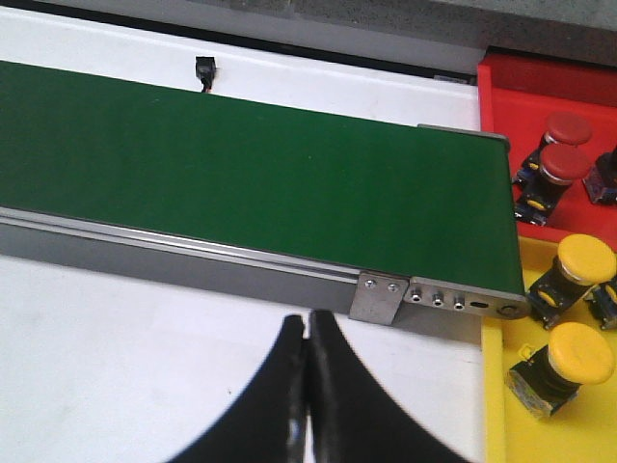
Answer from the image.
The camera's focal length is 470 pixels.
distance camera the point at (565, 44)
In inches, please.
19.3 inches
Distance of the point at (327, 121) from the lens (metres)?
0.400 metres
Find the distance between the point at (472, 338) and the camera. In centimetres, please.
36.5 centimetres
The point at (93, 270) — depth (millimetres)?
383 millimetres
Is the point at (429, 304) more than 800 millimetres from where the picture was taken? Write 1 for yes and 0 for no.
0
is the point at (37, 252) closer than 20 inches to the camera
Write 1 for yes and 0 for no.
1
